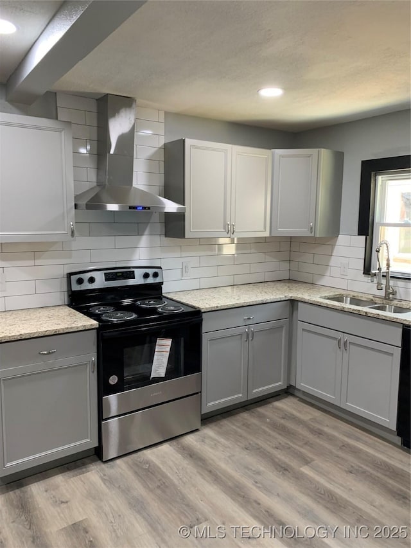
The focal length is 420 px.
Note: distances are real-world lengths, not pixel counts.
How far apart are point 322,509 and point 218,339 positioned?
1.27m

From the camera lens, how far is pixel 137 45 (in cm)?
199

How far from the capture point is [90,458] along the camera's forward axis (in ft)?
8.76

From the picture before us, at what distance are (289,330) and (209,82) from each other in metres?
2.03

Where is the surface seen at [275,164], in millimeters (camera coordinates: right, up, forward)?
(612, 956, 3637)

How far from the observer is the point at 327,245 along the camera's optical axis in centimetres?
387

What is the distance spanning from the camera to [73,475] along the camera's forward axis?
249cm

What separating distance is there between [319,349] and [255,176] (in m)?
1.51

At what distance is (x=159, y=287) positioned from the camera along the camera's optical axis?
334cm

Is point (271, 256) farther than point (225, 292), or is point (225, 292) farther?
point (271, 256)

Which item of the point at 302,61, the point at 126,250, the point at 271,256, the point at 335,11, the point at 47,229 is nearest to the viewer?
the point at 335,11

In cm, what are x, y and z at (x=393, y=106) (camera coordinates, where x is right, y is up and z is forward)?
(139, 124, 310)

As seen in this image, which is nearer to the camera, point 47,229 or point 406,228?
point 47,229

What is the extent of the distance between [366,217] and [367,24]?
1.96 m

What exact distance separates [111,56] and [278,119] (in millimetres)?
1799

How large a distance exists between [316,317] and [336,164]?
136 cm

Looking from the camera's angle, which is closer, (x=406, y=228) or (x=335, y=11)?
(x=335, y=11)

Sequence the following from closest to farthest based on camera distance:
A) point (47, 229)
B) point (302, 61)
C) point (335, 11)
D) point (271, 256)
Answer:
point (335, 11) → point (302, 61) → point (47, 229) → point (271, 256)

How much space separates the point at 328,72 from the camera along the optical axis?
2352 mm

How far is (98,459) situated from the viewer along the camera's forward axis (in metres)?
2.65

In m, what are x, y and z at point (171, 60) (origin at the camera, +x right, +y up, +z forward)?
(-0.18, 1.11, 2.17)

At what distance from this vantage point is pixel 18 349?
2.27 m

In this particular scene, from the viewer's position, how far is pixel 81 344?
247 centimetres
